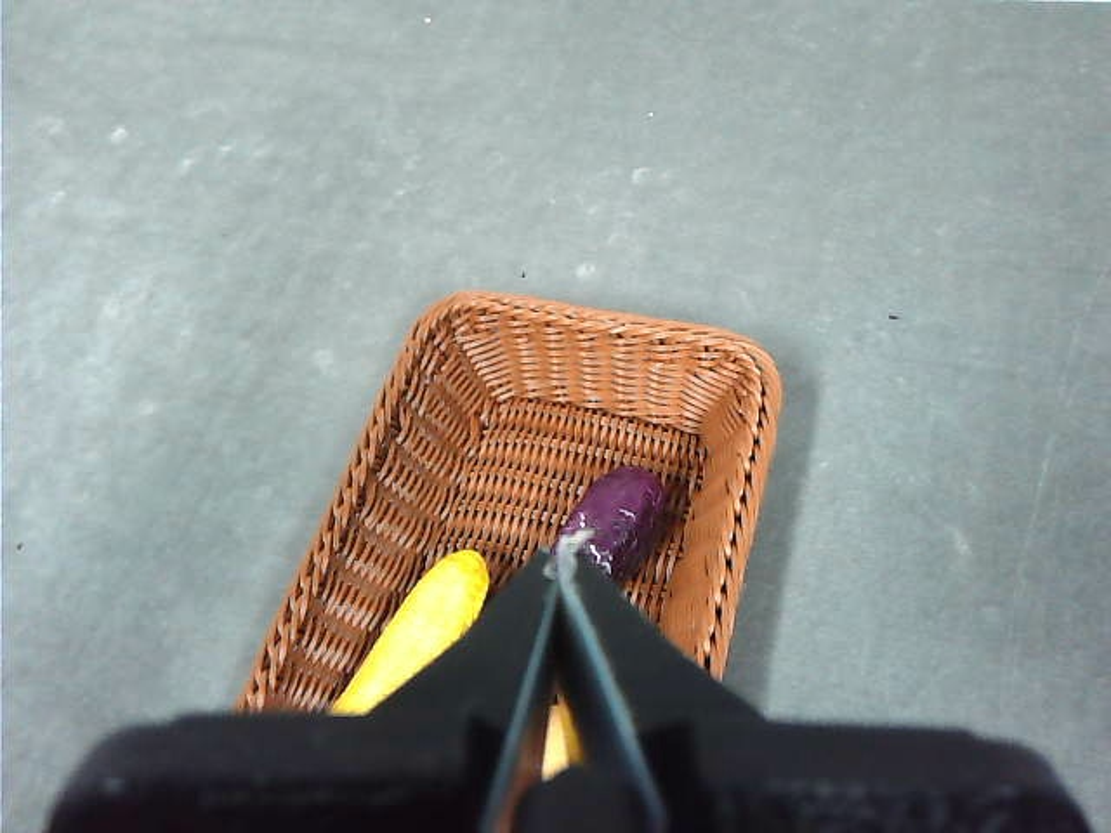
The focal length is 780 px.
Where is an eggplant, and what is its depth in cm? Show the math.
Location: (618, 507)
Endpoints: (585, 493), (655, 544)
Apparent span = √((655 − 585)² + (544 − 493)²) = 87 px
Actual span ≈ 4.2 cm
Depth = focal length × actual span / apparent span = 780 × 4.2 / 87 = 37.7 cm
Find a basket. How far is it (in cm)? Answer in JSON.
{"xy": [514, 398], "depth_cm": 45.0}
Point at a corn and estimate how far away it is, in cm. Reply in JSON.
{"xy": [438, 611], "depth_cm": 35.6}
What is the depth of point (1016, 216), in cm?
47.1
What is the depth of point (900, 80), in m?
0.534
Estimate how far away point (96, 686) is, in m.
0.412
